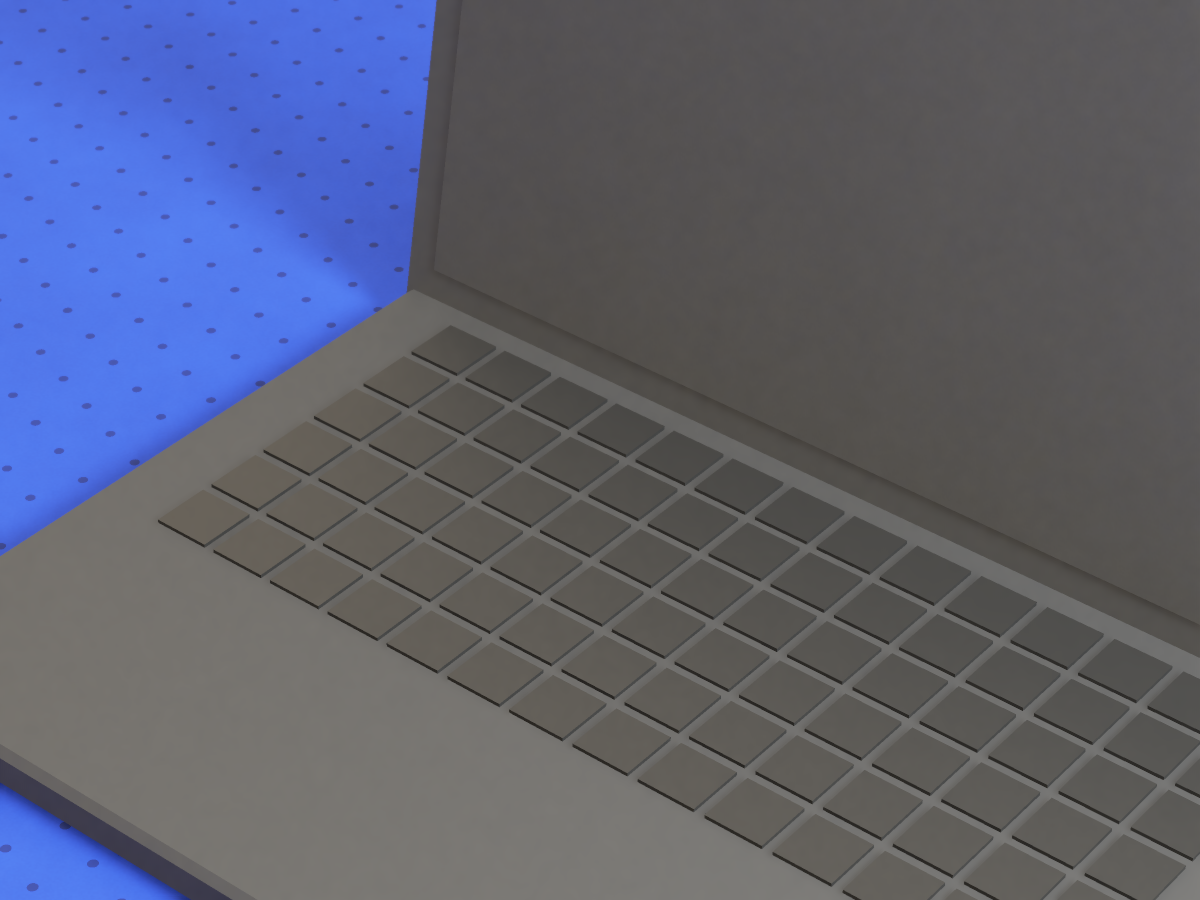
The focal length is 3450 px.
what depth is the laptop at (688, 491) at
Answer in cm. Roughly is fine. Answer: 87 centimetres.
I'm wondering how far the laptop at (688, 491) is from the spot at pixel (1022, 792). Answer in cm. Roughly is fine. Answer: 13 centimetres.
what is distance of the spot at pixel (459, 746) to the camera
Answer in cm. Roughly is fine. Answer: 79 centimetres.
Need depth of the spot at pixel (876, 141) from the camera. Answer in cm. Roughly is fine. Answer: 83 centimetres.
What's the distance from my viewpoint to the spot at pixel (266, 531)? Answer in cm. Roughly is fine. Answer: 85 centimetres.
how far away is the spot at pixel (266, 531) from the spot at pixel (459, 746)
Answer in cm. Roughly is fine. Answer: 9 centimetres.
